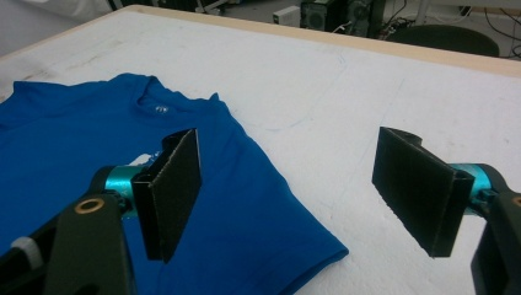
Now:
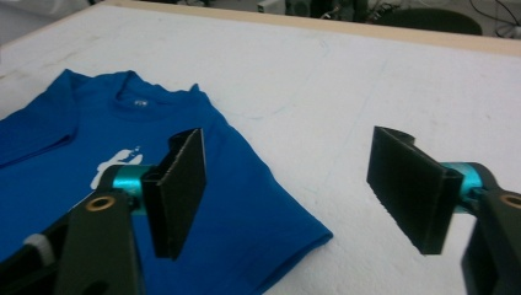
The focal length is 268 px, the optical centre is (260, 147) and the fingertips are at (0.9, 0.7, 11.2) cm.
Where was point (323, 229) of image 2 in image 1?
[339, 245]
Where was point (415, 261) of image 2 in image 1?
[430, 282]
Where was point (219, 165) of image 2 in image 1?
[236, 175]
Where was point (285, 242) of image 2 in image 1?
[299, 257]
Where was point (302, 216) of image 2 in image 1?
[318, 231]
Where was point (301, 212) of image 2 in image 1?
[317, 226]
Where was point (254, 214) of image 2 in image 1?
[270, 226]
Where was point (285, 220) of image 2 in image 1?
[301, 234]
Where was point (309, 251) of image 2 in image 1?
[323, 266]
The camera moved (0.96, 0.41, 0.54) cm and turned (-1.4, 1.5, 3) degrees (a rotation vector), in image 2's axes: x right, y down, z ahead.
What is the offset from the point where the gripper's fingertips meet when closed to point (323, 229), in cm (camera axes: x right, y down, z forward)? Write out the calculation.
In image 1: (339, 245)
Lens distortion: small
Corrected for the turn = (339, 245) rotated by (1.4, -1.5, -3) degrees = (336, 233)
Disparity in x = 336 - 323 = 13 px
Pixels from centre = 336 - 260 = 76 px
Depth = (focal length * move right - pixels from centre * move ahead) / disparity = (268 * 0.96 - 76 * 0.54) / 13 = (257.28 - 41.04) / 13 = 216.24 / 13 = 16.6 cm
Right of the camera = (x - centre x) * depth / focal length = (323 - 260) * 16.6 / 268 = 3.9 cm
Down from the camera = (y - centre y) * depth / focal length = (229 - 147) * 16.6 / 268 = 5.1 cm
From the fingertips = (right, down, depth) - fingertips = (3.9, 5.1, 16.6) - (0.9, 0.7, 11.2) = (3.0, 4.4, 5.4) cm
Would closing now pinch that exact spot? no
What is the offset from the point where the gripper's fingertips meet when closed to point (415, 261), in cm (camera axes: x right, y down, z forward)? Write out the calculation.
In image 1: (430, 282)
Lens distortion: small
Corrected for the turn = (430, 282) rotated by (1.4, -1.5, -3) degrees = (425, 263)
Disparity in x = 425 - 415 = 10 px
Pixels from centre = 425 - 260 = 165 px
Depth = (focal length * move right - pixels from centre * move ahead) / disparity = (268 * 0.96 - 165 * 0.54) / 10 = (257.28 - 89.1) / 10 = 168.18 / 10 = 16.8 cm
Right of the camera ~ 9.9 cm
Down from the camera ~ 7.2 cm
From the fingertips = (right, down, depth) - fingertips = (9.9, 7.2, 16.8) - (0.9, 0.7, 11.2) = (9.0, 6.5, 5.6) cm
Would closing now pinch that exact spot? no
